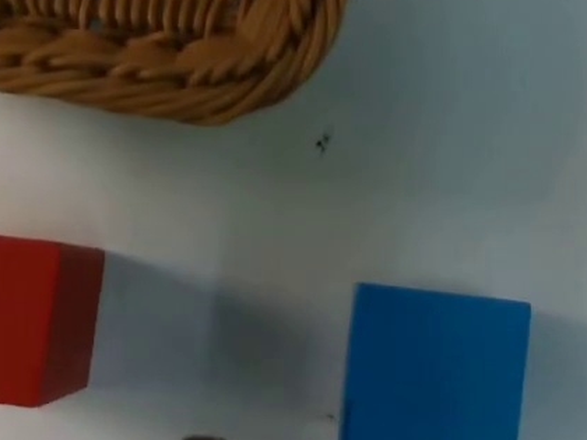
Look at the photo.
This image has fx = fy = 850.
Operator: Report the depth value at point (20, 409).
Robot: 11.4 inches
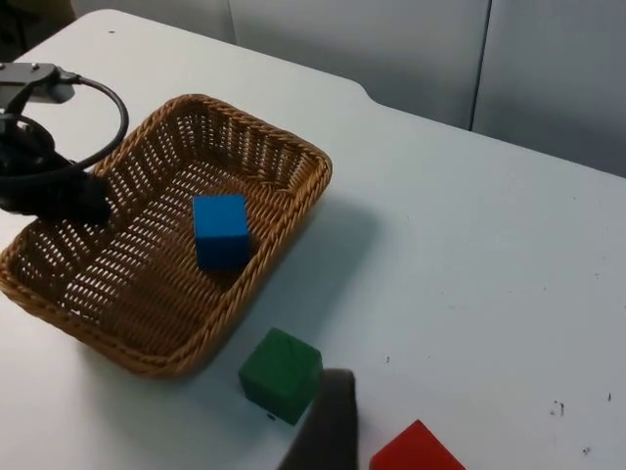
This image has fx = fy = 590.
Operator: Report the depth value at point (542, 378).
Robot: 20.0 inches
